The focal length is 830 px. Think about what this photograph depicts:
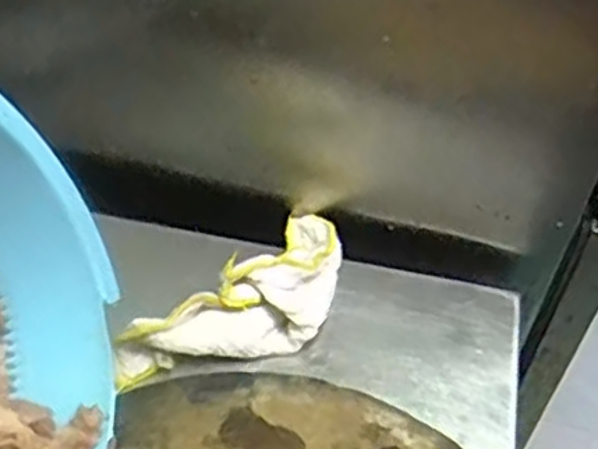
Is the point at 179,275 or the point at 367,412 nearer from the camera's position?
the point at 367,412

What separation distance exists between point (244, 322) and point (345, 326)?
0.286 feet

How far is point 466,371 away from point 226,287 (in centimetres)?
19.7

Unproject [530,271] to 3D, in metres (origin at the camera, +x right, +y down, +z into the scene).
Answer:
(0.198, 0.040, 0.706)

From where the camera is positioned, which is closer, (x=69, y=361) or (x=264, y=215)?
(x=69, y=361)

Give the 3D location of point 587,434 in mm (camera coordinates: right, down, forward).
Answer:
(519, 377, 1479)

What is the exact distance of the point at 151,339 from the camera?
0.624 m

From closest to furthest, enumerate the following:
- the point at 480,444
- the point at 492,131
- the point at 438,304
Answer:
the point at 480,444
the point at 438,304
the point at 492,131

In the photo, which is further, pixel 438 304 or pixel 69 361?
pixel 438 304

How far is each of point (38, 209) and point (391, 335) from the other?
293 millimetres

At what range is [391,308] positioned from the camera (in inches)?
26.79

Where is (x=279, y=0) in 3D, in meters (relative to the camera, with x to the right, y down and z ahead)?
(-0.021, -0.239, 0.892)

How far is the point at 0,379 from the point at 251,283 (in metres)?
0.187

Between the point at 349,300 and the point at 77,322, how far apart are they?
229 mm

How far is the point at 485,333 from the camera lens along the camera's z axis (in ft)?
2.199

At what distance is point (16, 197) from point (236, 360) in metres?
0.206

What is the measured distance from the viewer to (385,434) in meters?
0.569

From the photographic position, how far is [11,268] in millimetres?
549

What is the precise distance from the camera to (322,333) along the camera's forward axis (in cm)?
66.4

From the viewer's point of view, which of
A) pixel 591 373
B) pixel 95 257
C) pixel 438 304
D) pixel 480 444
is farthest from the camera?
pixel 591 373

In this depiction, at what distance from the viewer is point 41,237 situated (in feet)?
1.765

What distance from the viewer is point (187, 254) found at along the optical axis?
70.0cm

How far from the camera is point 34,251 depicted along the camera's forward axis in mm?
543
